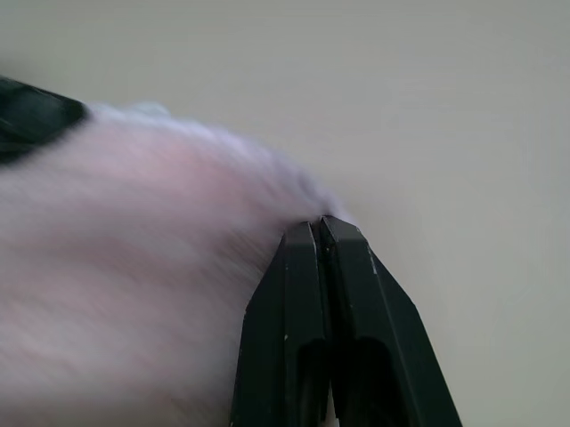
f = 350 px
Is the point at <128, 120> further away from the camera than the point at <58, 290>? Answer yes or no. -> Yes.
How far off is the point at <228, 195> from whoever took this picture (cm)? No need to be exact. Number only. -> 10
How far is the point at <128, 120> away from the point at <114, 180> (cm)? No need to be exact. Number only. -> 2
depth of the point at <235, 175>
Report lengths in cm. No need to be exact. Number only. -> 10
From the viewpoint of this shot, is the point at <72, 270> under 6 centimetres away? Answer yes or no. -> No.
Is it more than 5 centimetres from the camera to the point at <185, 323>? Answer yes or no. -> Yes.
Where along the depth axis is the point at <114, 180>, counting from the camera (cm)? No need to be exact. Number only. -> 10
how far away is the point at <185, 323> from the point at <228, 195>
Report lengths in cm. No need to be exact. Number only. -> 4
